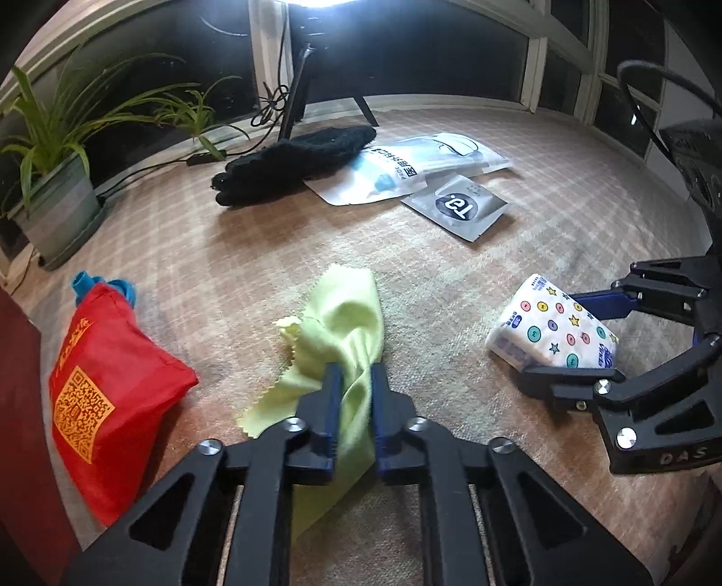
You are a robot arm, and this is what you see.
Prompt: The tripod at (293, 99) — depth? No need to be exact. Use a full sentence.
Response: The estimated depth of the tripod at (293, 99) from the camera is 281 millimeters.

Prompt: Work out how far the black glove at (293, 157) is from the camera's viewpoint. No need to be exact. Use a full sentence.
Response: The black glove at (293, 157) has a depth from the camera of 185 millimeters.

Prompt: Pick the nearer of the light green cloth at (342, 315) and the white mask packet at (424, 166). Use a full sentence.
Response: Of the light green cloth at (342, 315) and the white mask packet at (424, 166), the camera is closer to the light green cloth.

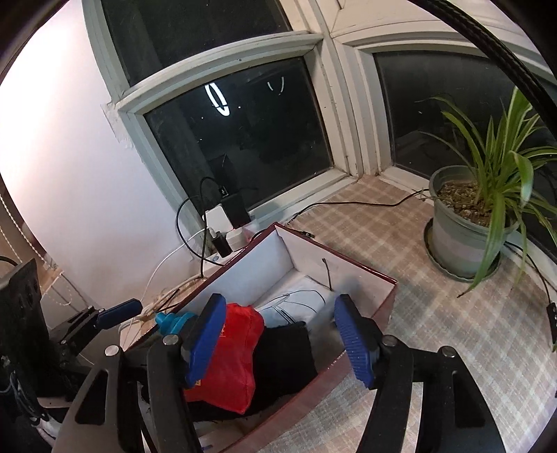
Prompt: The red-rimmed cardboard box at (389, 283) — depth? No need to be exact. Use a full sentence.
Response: The estimated depth of the red-rimmed cardboard box at (389, 283) from the camera is 184 millimeters.

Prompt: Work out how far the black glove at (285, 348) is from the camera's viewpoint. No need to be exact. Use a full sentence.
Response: The black glove at (285, 348) has a depth from the camera of 191 millimeters.

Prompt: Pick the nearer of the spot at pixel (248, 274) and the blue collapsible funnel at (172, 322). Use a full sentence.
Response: Of the spot at pixel (248, 274) and the blue collapsible funnel at (172, 322), the camera is closer to the blue collapsible funnel at (172, 322).

